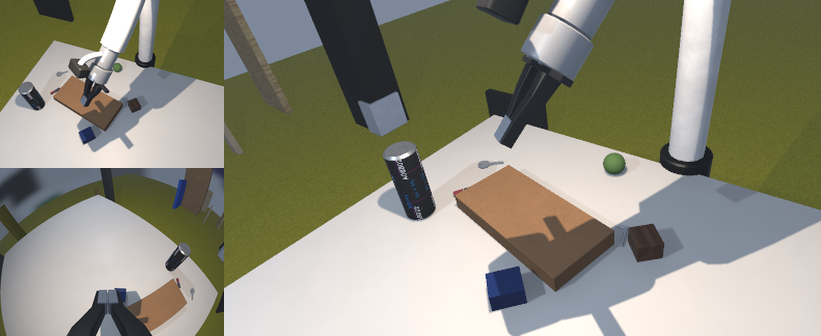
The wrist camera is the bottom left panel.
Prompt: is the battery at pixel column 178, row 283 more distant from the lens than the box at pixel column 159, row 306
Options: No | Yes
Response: Yes

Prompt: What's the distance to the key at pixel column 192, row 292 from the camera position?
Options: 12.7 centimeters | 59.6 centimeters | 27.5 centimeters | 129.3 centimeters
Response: 27.5 centimeters

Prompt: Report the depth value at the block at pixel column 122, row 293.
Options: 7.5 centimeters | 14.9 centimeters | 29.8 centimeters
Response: 29.8 centimeters

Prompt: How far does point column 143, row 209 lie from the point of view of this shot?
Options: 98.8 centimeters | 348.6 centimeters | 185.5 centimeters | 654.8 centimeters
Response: 185.5 centimeters

